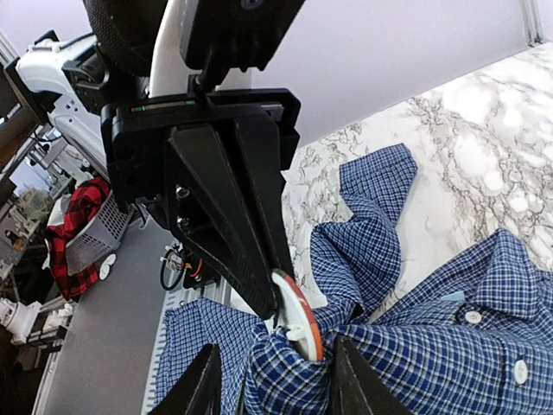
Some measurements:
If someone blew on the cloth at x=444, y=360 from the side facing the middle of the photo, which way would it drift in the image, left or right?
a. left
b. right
b
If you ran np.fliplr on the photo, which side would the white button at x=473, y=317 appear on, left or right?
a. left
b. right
a
